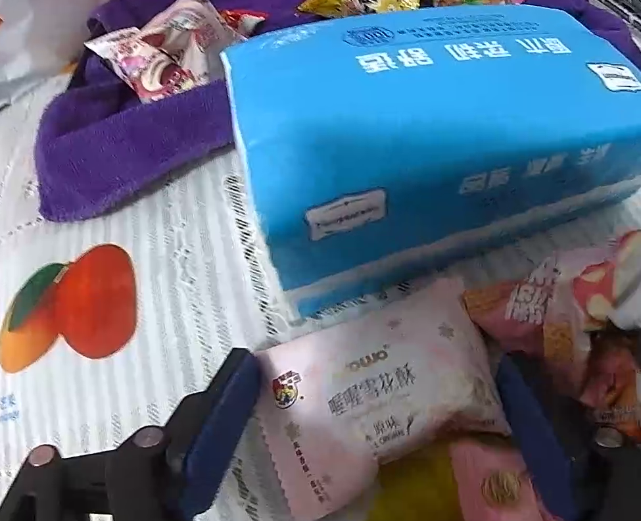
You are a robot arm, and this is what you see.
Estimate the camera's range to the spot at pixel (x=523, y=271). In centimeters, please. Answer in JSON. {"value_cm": 13.2}
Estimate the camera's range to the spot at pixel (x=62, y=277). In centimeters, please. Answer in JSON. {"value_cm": 15.3}
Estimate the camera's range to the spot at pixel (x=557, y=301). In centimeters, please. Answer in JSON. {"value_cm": 8.9}
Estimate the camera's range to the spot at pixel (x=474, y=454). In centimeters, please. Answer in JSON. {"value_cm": 9.5}
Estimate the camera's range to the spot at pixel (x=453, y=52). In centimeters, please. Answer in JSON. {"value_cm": 10.6}
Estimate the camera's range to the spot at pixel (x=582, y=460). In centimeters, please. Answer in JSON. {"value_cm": 5.7}
